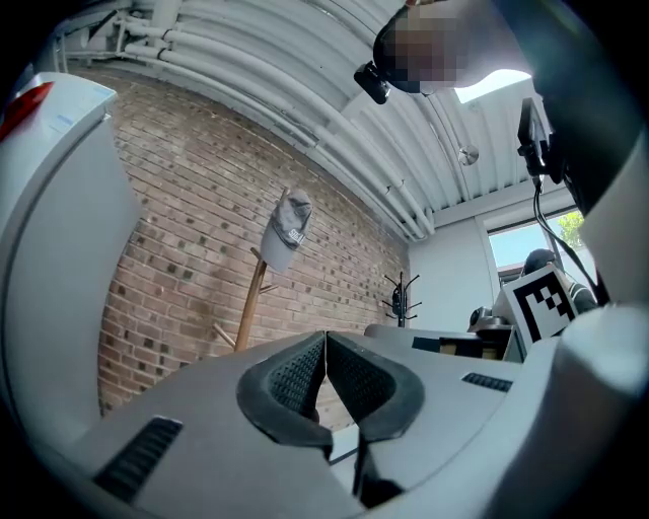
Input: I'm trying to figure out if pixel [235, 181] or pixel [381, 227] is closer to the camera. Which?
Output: Pixel [235, 181], by the look of it.
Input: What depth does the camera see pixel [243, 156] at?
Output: I'd estimate 32.9 inches.
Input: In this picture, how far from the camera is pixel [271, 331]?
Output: 29.7 inches.
